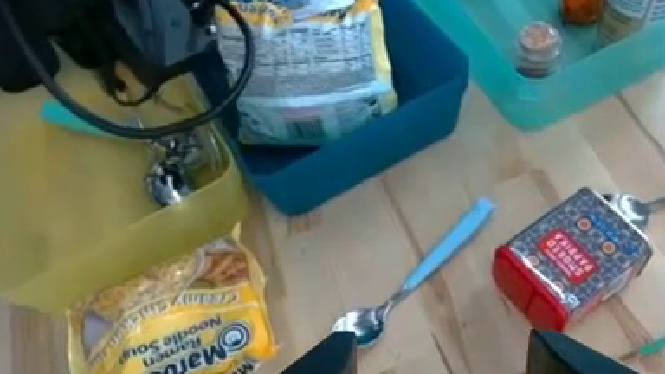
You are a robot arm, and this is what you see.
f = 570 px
If you stood in front of the camera, facing it, which way, right or left, would you turn your head to look straight at the yellow noodle packet seen at <170, 335>? Answer in JSON.
=> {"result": "right"}
To bring the yellow noodle packet seen at <170, 335> to the middle of the view, should the image content be dragged left or right? Answer in JSON.
=> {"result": "right"}
